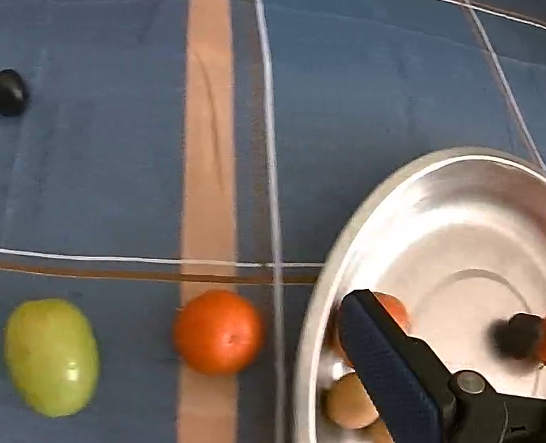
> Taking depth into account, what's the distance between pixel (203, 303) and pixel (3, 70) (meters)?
~0.166 m
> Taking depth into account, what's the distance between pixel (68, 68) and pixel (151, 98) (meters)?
~0.056 m
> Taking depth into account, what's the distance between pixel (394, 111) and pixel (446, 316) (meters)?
~0.123 m
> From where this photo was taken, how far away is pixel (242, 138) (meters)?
Close to 0.221 m.
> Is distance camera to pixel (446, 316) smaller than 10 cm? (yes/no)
No
